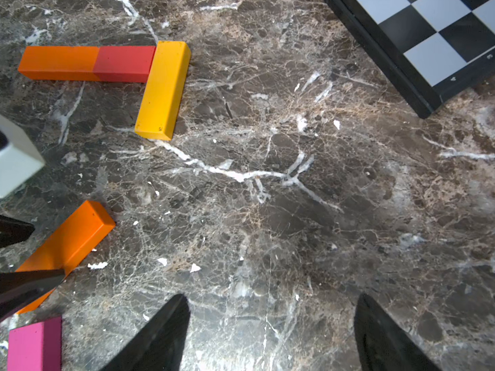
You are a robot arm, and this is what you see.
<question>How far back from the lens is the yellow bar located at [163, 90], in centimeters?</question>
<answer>~20.8 centimeters</answer>
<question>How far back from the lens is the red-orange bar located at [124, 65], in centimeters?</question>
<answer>~22.0 centimeters</answer>
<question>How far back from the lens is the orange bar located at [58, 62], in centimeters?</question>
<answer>~23.0 centimeters</answer>
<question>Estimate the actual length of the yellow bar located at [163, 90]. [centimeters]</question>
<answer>~9.3 centimeters</answer>
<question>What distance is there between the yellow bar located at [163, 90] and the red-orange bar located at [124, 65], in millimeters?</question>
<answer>~52 millimeters</answer>
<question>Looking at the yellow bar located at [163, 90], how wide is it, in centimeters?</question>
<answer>~3.3 centimeters</answer>
